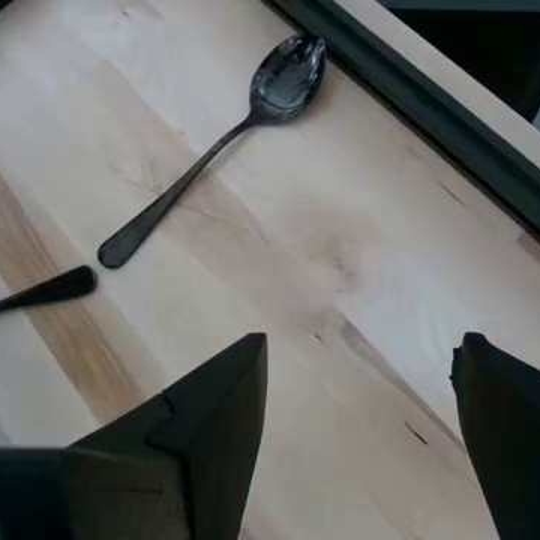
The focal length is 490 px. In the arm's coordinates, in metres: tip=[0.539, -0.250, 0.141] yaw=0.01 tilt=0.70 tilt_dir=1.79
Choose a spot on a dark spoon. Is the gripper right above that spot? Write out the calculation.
Dark spoon: pixel (287, 80)
Where the gripper would land: (385, 398)
Offset right in the image ~ -0.043 m
Offset up in the image ~ 0.163 m
Image right, in the arm's axes = (cos(yaw), sin(yaw)) = (cos(0.01), sin(0.01)) = (1.000, 0.010)
Image up, in the arm's axes = (-sin(yaw), cos(yaw)) = (-0.010, 1.000)
Move = offset right * image right + offset up * image up = -0.043 * (1.000, 0.010) + 0.163 * (-0.010, 1.000) = (-0.045, 0.163) m
Goal = tip + move = (0.539, -0.250) + (-0.045, 0.163) = (0.494, -0.087) m
Distance to move = sqrt((-0.045)**2 + 0.163**2) = 0.169 m
Lined up (within 0.02 m)? 0.169 >= 0.02, so no
